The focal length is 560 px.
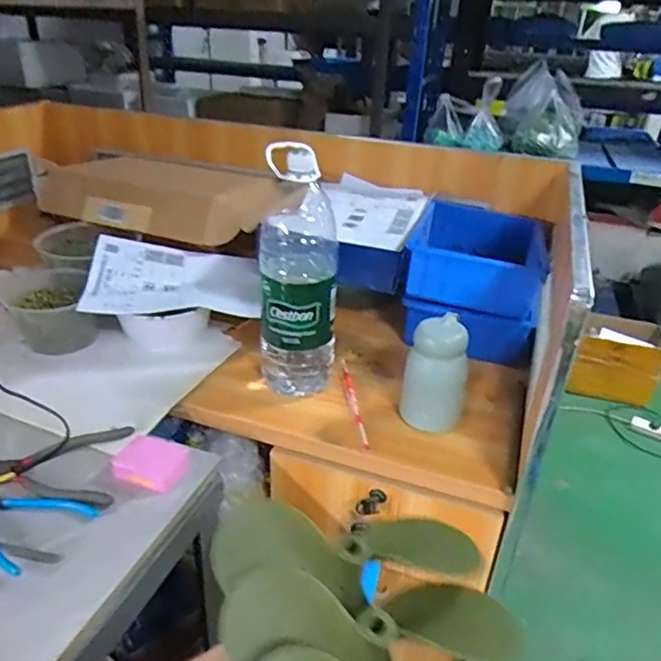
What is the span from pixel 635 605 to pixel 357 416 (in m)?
1.263

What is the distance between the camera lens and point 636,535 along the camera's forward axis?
174.8 cm

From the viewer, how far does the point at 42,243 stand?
988mm

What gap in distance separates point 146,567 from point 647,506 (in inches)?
70.07

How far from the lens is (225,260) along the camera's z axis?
99.0 cm

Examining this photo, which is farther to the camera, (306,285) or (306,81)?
(306,81)

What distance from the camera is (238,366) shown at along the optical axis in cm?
85.5

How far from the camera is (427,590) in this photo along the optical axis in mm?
336

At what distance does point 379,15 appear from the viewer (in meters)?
2.049

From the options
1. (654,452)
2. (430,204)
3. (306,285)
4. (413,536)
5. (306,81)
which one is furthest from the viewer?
(306,81)

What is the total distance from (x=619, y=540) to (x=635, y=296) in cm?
126.1

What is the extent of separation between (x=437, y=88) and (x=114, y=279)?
2.104 metres

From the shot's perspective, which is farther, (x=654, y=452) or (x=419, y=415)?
(x=654, y=452)

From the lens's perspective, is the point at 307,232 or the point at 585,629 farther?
the point at 585,629

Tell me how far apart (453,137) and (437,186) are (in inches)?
44.58

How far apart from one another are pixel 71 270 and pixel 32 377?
7.51 inches

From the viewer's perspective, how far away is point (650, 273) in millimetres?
2481

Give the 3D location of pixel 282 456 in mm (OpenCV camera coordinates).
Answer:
(-62, 165, 734)

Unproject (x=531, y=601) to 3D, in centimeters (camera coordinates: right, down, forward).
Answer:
(46.5, 62.8, 130.2)

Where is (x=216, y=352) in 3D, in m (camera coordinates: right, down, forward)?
(-0.179, 0.034, 0.886)

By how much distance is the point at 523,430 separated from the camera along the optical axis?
2.408 feet

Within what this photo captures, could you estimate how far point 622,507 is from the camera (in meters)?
1.814

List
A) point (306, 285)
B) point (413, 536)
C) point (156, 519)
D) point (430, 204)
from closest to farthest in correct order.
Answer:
point (413, 536) → point (156, 519) → point (306, 285) → point (430, 204)
